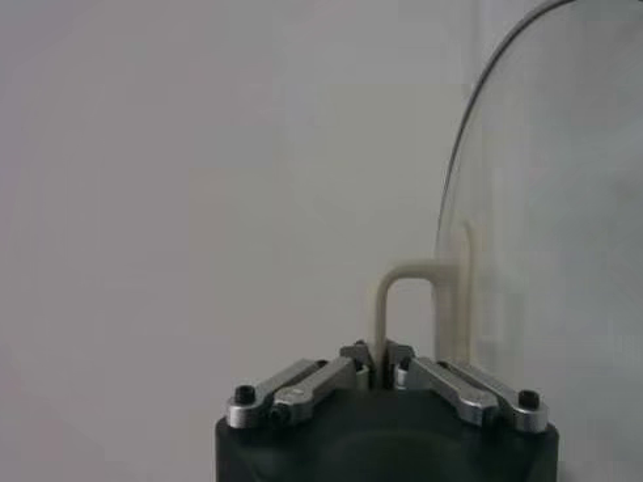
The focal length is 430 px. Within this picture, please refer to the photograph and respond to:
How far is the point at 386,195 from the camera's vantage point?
0.547m

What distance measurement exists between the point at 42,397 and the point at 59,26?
0.486m

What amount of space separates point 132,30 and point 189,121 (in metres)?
0.131

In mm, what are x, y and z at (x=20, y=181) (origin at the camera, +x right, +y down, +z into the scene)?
(-389, -77, 590)

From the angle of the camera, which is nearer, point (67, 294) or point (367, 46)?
point (367, 46)

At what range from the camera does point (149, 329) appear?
59.1 centimetres

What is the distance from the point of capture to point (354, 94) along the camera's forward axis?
0.541 metres

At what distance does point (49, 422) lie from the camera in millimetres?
615

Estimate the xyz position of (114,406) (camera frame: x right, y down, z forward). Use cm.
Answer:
(-27.9, 22.4, 60.5)

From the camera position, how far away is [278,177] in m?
0.558

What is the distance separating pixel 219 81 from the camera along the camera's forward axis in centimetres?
55.5

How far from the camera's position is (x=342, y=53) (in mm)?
538

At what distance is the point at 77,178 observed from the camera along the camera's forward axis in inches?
22.94

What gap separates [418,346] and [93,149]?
1.613 feet

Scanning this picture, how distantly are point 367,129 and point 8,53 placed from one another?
462 millimetres

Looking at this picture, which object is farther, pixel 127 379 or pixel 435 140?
pixel 127 379

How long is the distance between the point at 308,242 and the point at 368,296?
0.105 metres

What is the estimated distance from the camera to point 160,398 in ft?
1.961

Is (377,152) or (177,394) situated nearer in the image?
(377,152)

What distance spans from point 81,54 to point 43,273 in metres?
0.287

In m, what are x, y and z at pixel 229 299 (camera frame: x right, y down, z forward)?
(-0.119, 0.076, 0.577)
